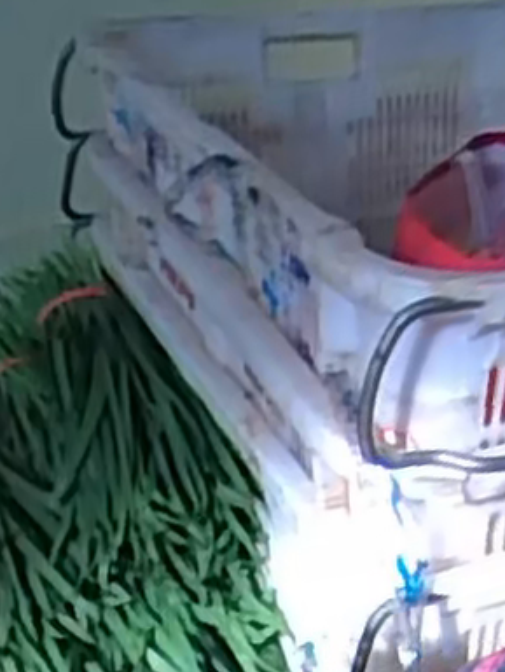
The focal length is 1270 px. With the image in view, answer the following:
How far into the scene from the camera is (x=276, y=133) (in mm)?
1306

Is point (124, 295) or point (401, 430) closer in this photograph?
point (401, 430)

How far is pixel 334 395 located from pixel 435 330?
102mm

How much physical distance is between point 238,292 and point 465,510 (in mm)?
251

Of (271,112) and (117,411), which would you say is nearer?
(117,411)

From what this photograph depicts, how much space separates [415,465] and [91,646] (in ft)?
1.178

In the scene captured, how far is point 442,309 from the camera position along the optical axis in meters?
0.648

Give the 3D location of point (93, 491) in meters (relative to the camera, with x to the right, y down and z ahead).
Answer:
(-0.120, 0.118, 0.970)

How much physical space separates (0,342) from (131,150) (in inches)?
8.47

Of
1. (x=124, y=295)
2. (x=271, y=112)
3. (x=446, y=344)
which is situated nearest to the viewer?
(x=446, y=344)

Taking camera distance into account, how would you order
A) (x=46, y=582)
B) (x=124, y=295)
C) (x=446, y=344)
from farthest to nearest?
(x=124, y=295), (x=46, y=582), (x=446, y=344)

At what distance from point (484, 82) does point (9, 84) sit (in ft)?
1.724

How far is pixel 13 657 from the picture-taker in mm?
906

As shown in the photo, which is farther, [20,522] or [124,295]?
[124,295]

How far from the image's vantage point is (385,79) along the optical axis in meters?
1.307

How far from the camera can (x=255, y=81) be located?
49.89 inches

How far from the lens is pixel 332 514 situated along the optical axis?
0.795m

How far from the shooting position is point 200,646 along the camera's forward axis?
3.108ft

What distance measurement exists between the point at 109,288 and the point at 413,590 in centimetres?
54.8

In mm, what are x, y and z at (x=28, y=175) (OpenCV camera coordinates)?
(-269, -192, 1616)

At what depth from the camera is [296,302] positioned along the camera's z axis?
811 millimetres

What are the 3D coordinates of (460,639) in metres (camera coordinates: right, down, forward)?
(0.128, 0.188, 0.765)

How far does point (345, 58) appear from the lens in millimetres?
1279
